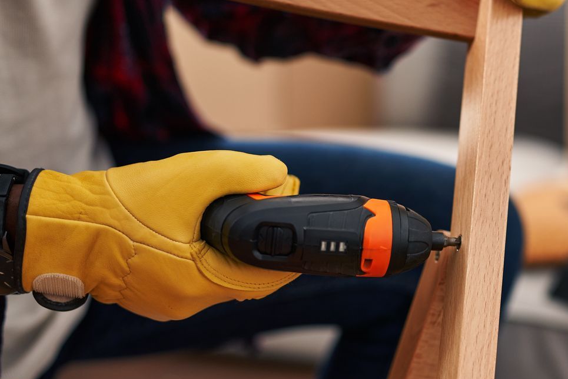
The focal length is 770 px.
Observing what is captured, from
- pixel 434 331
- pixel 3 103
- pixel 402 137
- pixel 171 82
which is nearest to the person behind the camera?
pixel 434 331

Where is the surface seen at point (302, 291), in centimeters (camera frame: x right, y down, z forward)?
(2, 8, 61)

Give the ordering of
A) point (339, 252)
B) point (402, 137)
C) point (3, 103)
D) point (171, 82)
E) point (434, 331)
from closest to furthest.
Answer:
point (339, 252)
point (434, 331)
point (3, 103)
point (171, 82)
point (402, 137)

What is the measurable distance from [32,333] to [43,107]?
17cm

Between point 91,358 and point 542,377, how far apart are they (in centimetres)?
47

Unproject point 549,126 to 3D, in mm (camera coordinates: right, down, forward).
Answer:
(600, -143, 1678)

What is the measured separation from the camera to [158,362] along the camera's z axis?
56.2 inches

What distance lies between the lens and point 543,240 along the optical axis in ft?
2.92

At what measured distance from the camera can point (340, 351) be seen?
0.67 metres

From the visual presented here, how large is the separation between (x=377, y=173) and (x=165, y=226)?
0.91 ft

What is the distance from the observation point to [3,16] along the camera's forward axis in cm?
57

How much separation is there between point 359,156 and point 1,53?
0.28 m

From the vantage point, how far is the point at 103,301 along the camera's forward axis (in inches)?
16.4

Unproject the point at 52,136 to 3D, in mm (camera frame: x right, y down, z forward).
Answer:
(-174, -40, 614)

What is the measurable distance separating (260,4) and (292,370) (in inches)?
36.7

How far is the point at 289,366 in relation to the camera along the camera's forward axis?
1250 mm

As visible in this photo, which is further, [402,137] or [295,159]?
[402,137]

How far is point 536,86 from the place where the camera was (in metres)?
1.67

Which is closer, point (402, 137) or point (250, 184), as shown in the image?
point (250, 184)

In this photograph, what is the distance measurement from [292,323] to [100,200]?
30cm

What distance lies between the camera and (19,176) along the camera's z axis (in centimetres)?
41

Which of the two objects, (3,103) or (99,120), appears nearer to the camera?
(3,103)

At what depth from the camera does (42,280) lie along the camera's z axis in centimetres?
39
